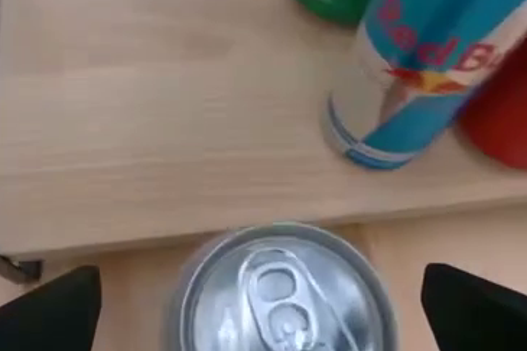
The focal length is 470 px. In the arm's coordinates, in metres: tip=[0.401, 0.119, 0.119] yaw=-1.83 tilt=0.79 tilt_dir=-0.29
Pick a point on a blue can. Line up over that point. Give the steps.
Blue can: at (443, 55)
Going straight down, the gripper lands at: (262, 295)
Error right in the image ≈ 0.061 m
Error up in the image ≈ 0.076 m
Image right, in the arm's axes = (cos(yaw), sin(yaw)) = (cos(-1.83), sin(-1.83)) = (-0.256, -0.967)
Image up, in the arm's axes = (-sin(yaw), cos(yaw)) = (0.967, -0.256)
Move = error right × image right + error up × image up = 0.061 × (-0.256, -0.967) + 0.076 × (0.967, -0.256) = (0.058, -0.078) m
New position = tip + move = (0.401, 0.119) + (0.058, -0.078) = (0.459, 0.041) m
Distance to move = √(0.058² + (-0.078)²) = 0.097 m
Lined up already (within 0.02 m)? 0.097 ≥ 0.02, so no
